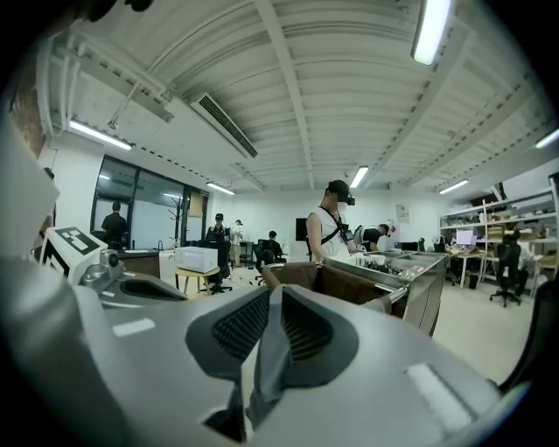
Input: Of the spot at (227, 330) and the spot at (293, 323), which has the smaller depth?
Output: spot at (227, 330)
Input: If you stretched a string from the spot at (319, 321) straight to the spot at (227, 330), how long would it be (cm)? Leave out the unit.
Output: 5
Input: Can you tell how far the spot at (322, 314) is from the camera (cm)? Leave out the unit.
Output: 7
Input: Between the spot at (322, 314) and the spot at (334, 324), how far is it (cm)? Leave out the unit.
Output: 1
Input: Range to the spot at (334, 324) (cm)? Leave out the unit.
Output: 6
